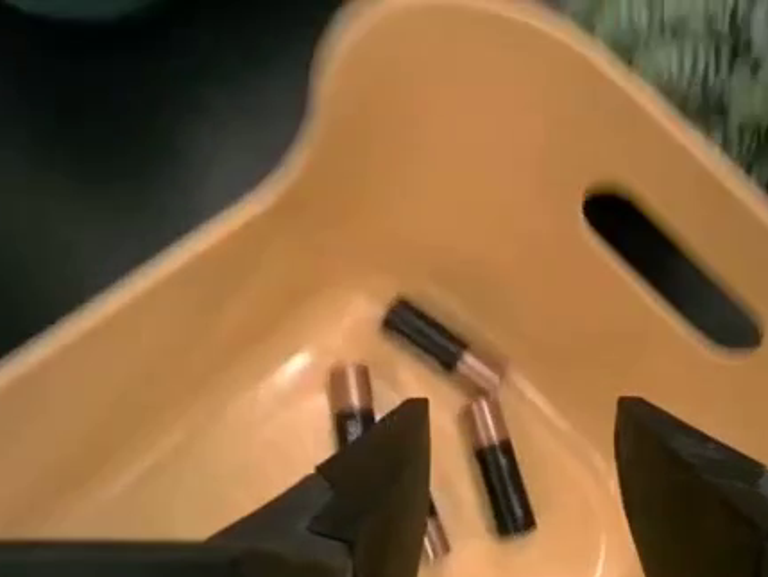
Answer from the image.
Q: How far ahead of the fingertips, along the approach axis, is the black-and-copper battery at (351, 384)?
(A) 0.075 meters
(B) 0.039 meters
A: (A) 0.075 meters
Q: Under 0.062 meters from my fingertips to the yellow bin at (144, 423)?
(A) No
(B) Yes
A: (A) No
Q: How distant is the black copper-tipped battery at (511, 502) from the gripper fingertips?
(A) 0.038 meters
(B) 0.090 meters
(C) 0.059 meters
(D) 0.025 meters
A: (B) 0.090 meters
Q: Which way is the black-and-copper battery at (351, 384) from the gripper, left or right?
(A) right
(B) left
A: (B) left
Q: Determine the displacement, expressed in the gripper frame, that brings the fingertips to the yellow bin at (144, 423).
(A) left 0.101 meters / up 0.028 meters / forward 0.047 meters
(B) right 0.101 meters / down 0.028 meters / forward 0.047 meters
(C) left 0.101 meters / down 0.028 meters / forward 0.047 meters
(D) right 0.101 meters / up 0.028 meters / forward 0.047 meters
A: (C) left 0.101 meters / down 0.028 meters / forward 0.047 meters
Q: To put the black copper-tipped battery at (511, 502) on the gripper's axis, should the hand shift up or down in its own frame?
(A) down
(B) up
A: (A) down
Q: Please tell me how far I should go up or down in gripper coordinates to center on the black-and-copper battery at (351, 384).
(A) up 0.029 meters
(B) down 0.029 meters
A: (B) down 0.029 meters
